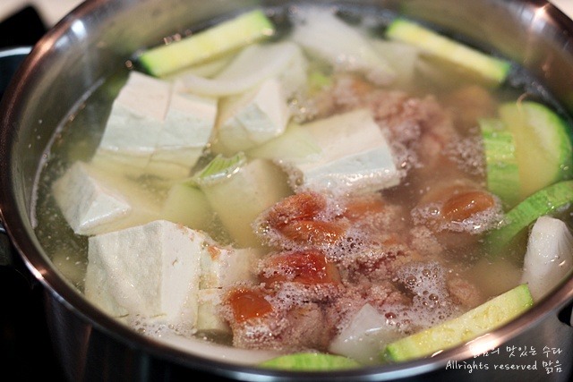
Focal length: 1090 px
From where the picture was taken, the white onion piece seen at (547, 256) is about 38 centimetres away.
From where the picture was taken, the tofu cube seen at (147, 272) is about 37 centimetres away.
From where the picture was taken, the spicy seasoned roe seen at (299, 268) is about 37 centimetres away.
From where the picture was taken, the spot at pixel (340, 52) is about 48 centimetres away.
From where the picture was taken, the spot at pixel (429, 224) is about 40 centimetres away.
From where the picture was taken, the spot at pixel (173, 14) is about 48 centimetres away.
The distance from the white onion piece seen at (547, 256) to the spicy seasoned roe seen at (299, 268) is 9 centimetres.
